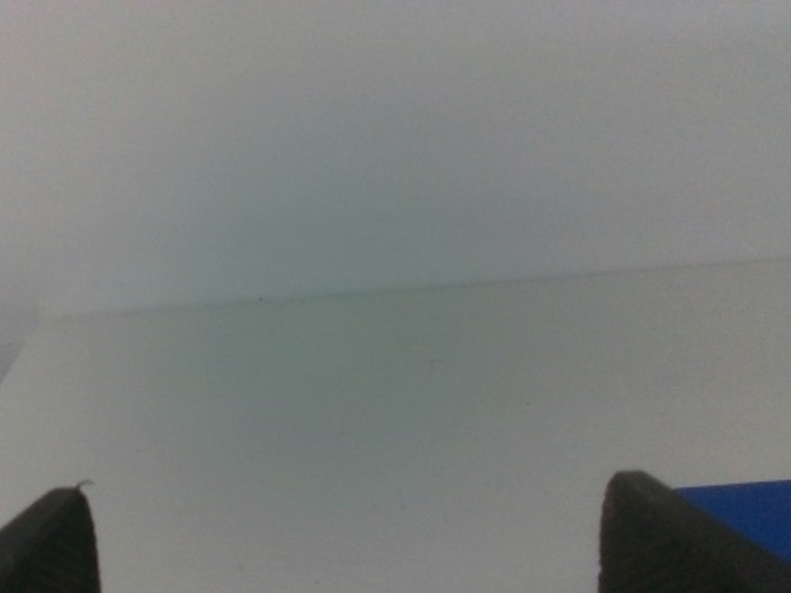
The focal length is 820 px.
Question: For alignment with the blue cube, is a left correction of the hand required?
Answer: no

